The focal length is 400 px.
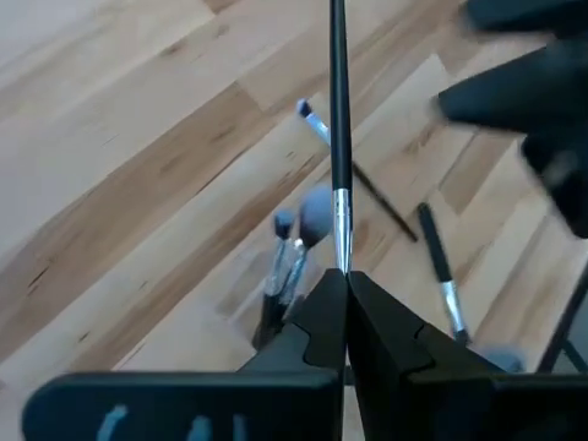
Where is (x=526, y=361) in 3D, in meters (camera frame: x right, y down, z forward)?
(0.243, 0.148, 0.398)

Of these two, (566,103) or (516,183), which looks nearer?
(566,103)

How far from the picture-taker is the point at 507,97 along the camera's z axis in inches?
5.66

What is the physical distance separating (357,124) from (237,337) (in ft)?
0.646

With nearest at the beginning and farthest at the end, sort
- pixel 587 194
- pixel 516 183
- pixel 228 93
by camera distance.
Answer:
pixel 587 194, pixel 228 93, pixel 516 183

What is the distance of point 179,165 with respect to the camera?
0.272 metres

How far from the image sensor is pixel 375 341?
7.2 cm

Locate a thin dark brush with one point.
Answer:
(337,135)

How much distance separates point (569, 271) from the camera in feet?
1.455

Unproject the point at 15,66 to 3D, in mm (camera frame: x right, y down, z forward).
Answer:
(-162, -90, 238)

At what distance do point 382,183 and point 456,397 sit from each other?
0.308 metres

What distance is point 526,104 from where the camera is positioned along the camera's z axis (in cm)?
14.2

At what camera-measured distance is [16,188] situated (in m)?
0.233

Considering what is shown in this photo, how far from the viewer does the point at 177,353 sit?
10.21 inches

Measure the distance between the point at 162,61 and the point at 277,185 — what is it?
4.53 inches

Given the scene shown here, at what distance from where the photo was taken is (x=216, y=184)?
281 millimetres

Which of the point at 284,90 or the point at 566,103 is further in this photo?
the point at 284,90

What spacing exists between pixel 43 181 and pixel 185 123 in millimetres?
93
